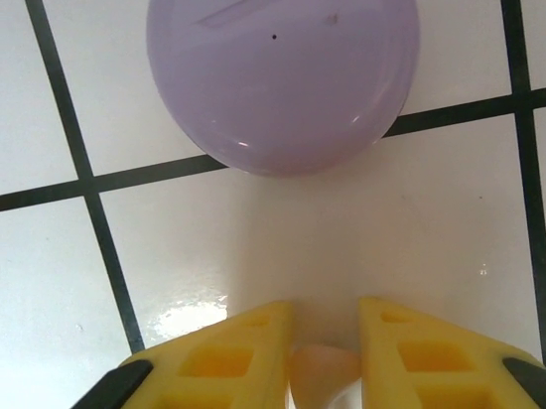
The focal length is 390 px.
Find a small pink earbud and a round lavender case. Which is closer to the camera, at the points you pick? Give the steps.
Small pink earbud: at (324, 373), depth ~ 9.1 cm
Round lavender case: at (282, 47), depth ~ 6.7 cm
Compare the depths: 6.7 < 9.1
Closer: round lavender case
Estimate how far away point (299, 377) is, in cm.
9.3
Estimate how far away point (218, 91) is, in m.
0.070
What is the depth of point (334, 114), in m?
0.069
